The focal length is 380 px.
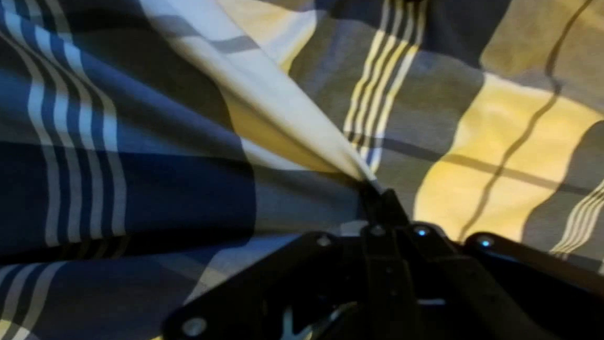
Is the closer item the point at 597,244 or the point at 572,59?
the point at 572,59

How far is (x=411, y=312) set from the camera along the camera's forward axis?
0.08 m

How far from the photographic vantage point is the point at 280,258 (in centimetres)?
11.1

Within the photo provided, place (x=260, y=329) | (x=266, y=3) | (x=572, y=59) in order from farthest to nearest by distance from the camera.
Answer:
1. (x=572, y=59)
2. (x=266, y=3)
3. (x=260, y=329)

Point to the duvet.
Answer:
[291,112]

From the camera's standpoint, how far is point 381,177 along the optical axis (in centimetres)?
30.5

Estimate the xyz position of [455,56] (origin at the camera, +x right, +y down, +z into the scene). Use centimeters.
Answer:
(11.5, -8.6, 29.0)

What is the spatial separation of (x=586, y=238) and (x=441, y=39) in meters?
0.30

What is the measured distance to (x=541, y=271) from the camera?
104 mm

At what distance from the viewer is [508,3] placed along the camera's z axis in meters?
0.29

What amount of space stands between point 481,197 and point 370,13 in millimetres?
196

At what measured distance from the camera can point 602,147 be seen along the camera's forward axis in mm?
371

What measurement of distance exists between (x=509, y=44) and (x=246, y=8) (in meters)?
0.20

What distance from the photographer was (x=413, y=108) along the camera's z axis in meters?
0.29

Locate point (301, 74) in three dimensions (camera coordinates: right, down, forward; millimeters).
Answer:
(-1, -65, 265)

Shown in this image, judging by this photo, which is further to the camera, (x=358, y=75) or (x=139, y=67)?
(x=358, y=75)

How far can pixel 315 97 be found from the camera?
0.27 metres
